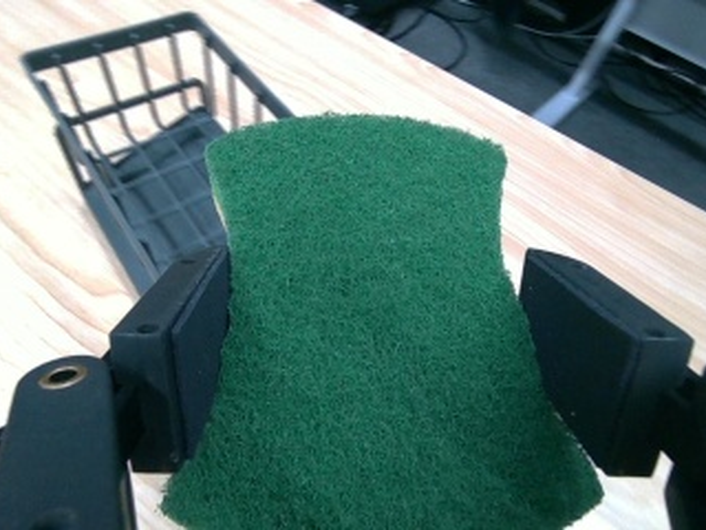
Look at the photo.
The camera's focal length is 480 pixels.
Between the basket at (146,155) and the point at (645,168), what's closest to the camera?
basket at (146,155)
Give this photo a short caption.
Gripper holding a green scouring sponge
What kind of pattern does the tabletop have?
Light wood grain
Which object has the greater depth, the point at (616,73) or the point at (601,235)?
point at (616,73)
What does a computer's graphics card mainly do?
It mainly processes and renders the images shown on the screen.
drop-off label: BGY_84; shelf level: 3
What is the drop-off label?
The drop-off label is BGY_84.
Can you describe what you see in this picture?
A green scouring sponge is held between two black gripper jaws above a light wooden table, with a dark basket behind it and cables on the floor beyond.
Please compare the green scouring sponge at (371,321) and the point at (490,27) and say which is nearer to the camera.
green scouring sponge at (371,321)
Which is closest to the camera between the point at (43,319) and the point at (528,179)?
point at (43,319)
